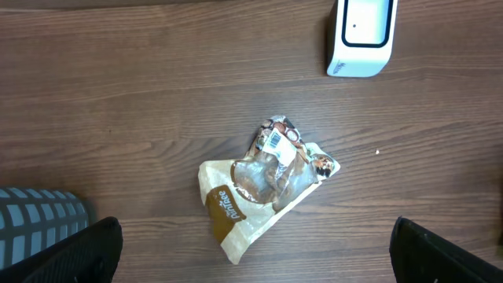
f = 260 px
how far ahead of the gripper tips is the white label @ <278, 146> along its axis approx. 26.5cm
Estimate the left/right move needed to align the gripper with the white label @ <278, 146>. right 3.8cm
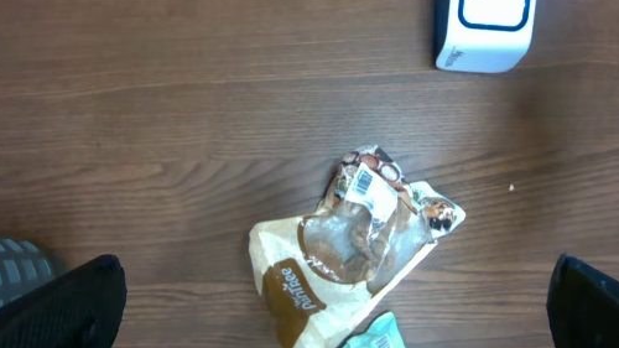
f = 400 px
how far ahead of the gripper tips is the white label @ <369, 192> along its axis approx. 25.2cm
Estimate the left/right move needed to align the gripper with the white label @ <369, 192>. right 3.7cm
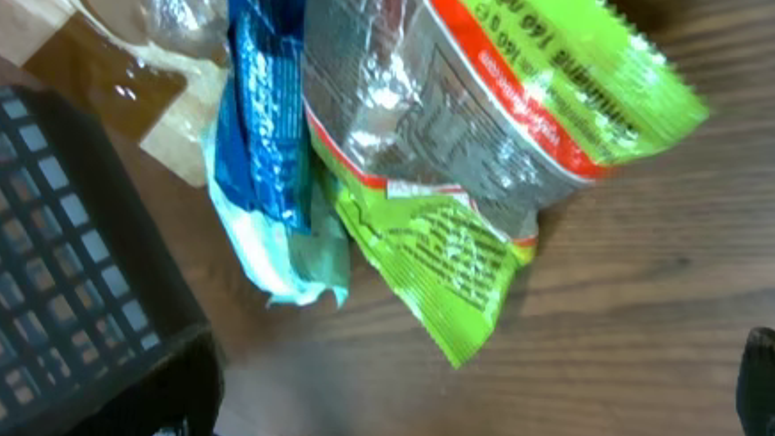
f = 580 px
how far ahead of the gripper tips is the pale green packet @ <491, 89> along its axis approx. 7.6cm
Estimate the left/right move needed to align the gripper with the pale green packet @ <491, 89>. right 0.4cm
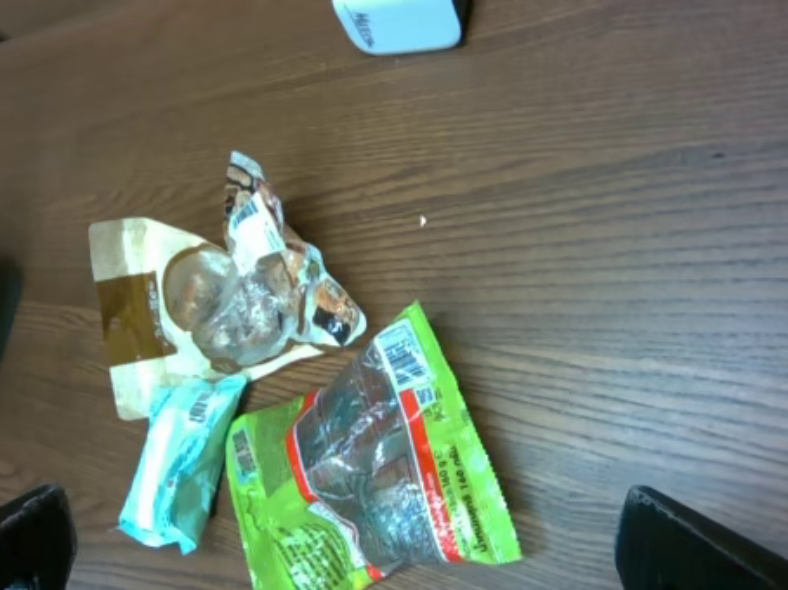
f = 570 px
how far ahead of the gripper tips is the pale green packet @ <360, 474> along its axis approx. 17.4cm
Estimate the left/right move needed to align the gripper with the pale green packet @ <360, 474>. right 0.9cm
